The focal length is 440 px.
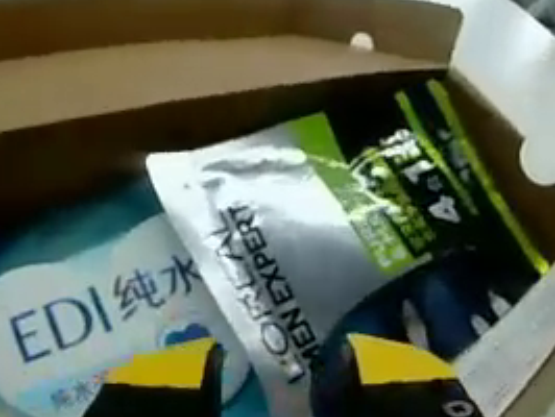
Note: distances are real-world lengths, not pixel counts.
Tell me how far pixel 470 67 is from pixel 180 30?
0.337m

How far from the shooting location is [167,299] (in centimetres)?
15.0

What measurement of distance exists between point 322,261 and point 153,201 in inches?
2.64

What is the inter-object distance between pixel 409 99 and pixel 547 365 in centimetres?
14.5

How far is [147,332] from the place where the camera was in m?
0.143

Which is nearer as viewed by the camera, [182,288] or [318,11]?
[182,288]

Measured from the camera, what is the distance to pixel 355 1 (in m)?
0.282

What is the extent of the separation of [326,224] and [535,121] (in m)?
0.382

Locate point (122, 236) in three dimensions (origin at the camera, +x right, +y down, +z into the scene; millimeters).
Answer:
(-57, 11, 155)

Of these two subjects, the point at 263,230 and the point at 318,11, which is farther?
the point at 318,11

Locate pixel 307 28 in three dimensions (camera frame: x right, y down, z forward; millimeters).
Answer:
(24, -139, 322)

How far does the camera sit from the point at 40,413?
0.394 feet

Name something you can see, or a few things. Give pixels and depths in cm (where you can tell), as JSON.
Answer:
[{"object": "plain brown cardboard shoe box", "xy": [122, 78]}, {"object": "silver pouch", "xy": [320, 244], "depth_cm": 16.0}]

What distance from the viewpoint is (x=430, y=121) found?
0.212m

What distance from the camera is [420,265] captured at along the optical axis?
0.554ft

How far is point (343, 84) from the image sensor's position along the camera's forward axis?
0.190 m

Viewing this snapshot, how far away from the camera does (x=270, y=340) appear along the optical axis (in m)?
0.137

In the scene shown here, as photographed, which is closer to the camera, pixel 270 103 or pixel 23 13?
pixel 270 103
